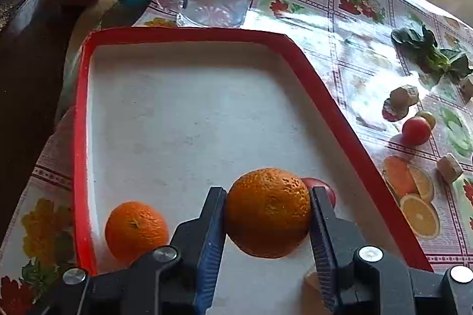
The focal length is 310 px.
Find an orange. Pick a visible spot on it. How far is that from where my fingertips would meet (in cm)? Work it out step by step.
Where the fingertips would meet: at (265, 197), depth: about 13.1 cm
Orange: at (266, 211), depth: about 10.2 cm
Forward = object depth - fingertip depth = 10.2 - 13.1 = -2.9 cm
Right of the fingertips: about 0.0 cm
Down from the fingertips: about -0.2 cm
Straight-line distance = sqrt(forward^2 + right^2 + down^2) = sqrt((-2.9)^2 + 0.0^2 + (-0.2)^2) = 2.9 cm
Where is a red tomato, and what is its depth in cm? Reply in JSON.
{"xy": [416, 130], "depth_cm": 29.5}
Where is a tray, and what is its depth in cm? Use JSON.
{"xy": [177, 112], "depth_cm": 24.1}
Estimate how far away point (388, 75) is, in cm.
39.5
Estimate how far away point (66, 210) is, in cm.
16.1
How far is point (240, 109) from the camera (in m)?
0.265
